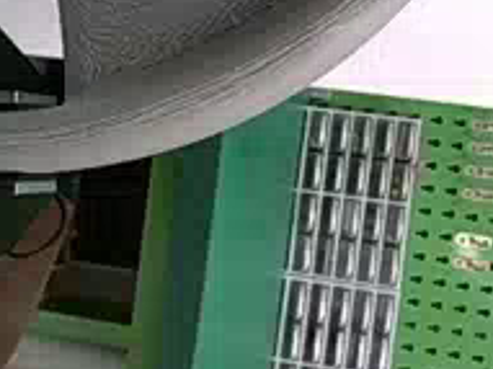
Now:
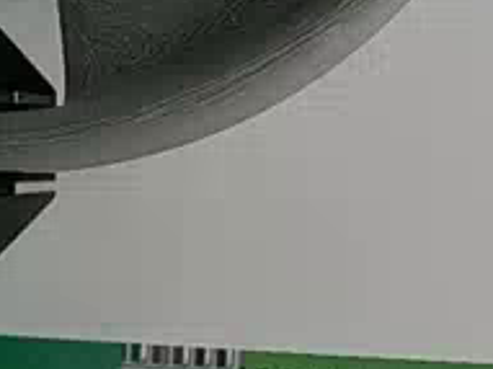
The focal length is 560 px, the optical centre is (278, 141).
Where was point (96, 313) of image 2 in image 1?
[461, 73]
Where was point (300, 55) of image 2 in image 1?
moved
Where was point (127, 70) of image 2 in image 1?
moved
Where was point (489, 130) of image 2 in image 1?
out of view
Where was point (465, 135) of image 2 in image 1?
out of view
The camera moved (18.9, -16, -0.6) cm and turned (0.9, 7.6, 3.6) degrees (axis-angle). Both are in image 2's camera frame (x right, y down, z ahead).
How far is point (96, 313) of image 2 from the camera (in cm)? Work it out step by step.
Same point in image 1: (461, 73)
Lens distortion: small
Without the rotation = (461, 73) rotated by (-0.9, -7.6, -3.6) degrees = (377, 75)
Parallax in x = 377 - 96 = 281 px
Pixels from centre = 377 - 278 = 99 px
Depth = (focal length * move right - pixels from centre * move ahead) / parallax = (560 * 18.9 - 99 * (-0.6)) / 281 = (10584 - (-59.4)) / 281 = 10643.4 / 281 = 37.9 cm
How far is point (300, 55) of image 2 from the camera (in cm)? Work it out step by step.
Same point in image 1: it moved, so can't triangulate
Depth ~ 12.4 cm
